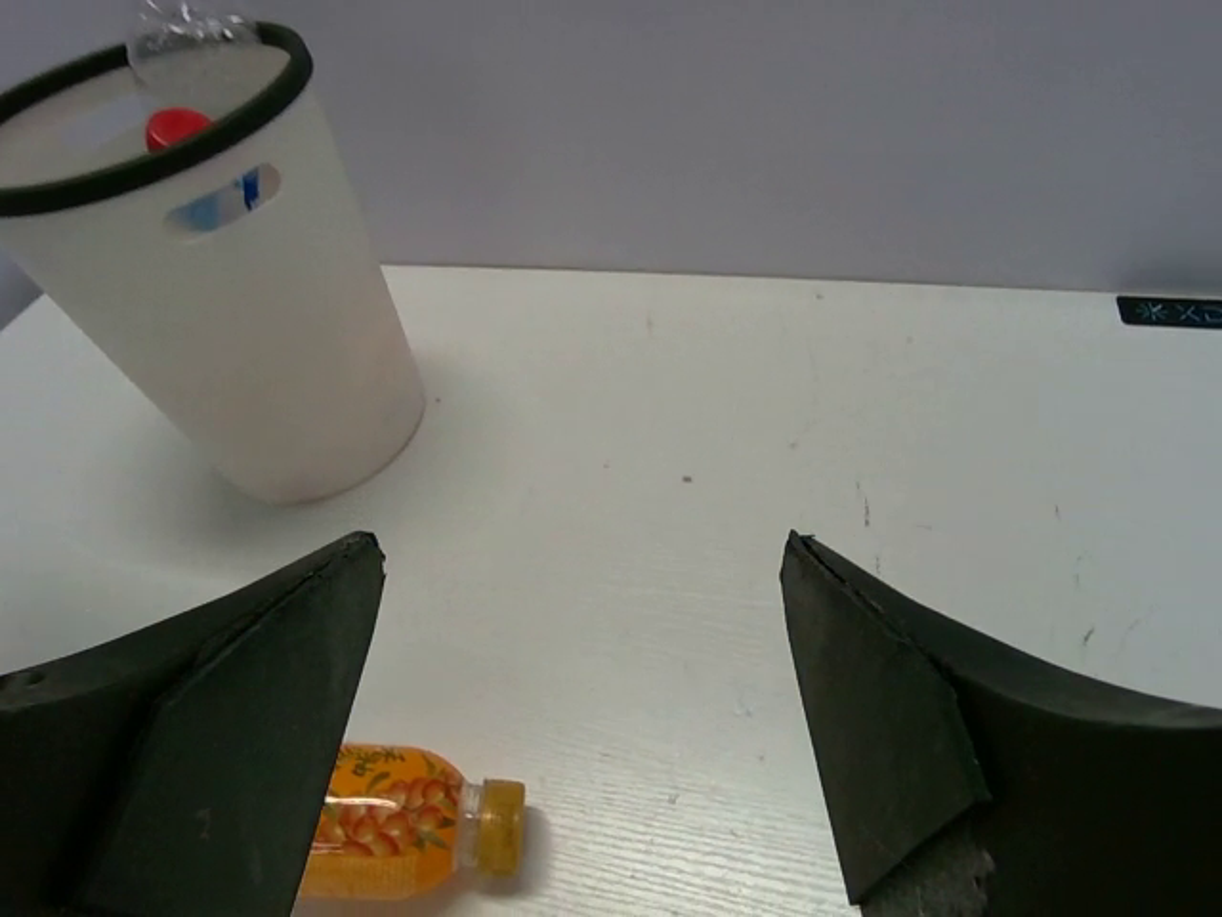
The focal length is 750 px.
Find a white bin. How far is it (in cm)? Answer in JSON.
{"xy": [256, 325], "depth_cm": 40.8}
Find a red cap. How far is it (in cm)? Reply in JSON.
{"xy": [172, 125], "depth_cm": 34.6}
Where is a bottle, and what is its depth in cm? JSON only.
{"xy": [405, 822], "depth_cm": 31.0}
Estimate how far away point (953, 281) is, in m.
0.57
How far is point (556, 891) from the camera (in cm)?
33.7
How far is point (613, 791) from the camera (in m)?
0.36
